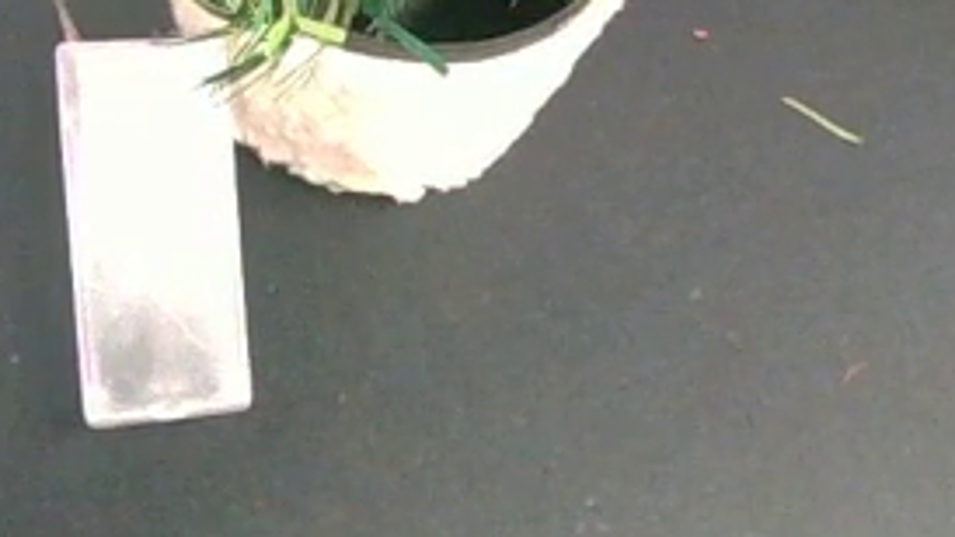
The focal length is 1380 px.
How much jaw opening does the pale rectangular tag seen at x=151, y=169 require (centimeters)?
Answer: 3.3 cm
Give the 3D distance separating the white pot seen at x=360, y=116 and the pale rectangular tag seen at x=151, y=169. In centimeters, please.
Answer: 4.4 cm
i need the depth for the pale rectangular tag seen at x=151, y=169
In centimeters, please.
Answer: 28.1 cm
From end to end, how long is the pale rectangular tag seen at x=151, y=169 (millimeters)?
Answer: 77 mm
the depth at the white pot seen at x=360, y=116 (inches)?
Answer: 11.1 in
